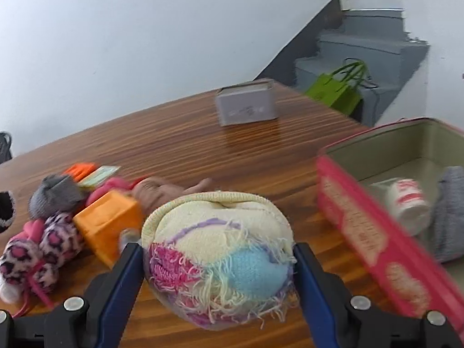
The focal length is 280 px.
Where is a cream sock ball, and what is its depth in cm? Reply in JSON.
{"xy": [216, 261], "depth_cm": 9.3}
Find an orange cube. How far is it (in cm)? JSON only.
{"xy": [108, 226], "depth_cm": 23.6}
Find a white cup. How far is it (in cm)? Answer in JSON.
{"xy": [406, 204], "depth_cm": 18.5}
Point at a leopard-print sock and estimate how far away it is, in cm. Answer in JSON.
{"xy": [39, 258], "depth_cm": 23.7}
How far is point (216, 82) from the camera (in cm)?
191.4
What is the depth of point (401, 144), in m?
0.27
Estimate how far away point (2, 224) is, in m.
0.17
